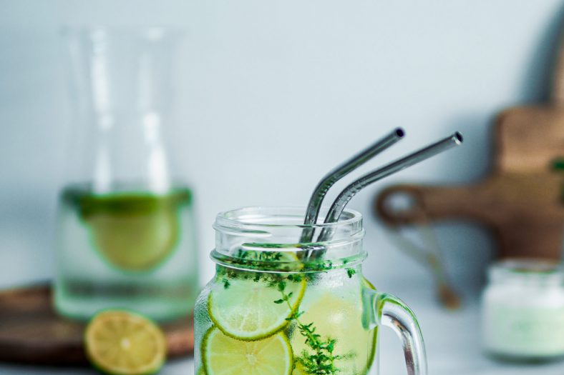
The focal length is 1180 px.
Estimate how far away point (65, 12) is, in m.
0.942
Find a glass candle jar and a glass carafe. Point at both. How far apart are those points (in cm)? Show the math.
Glass candle jar: pixel (530, 309), depth ≈ 81.8 cm
Glass carafe: pixel (123, 183), depth ≈ 86.8 cm
Offset in the image plane ≈ 30.6 cm
Depth offset = 86.8 − 81.8 = 5.0 cm
Distance = √(offset in the image plane² + depth offset²) = √(30.6² + 5.0²) = 31.0 cm
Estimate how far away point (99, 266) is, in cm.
84.4
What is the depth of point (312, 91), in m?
0.991
